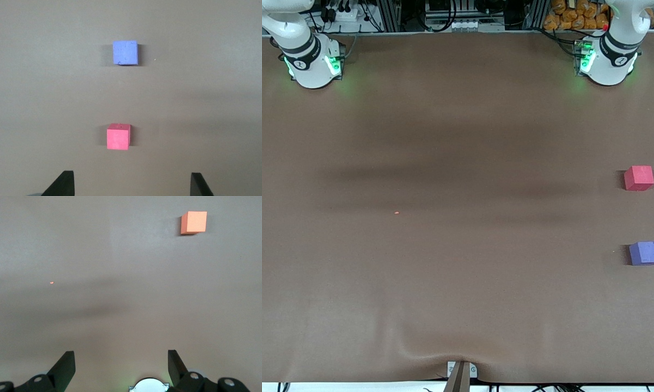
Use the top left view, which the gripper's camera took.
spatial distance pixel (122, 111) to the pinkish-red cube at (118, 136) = 8.4 centimetres.
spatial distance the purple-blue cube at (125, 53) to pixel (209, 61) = 24.1 centimetres.
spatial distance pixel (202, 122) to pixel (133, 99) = 22.2 centimetres.
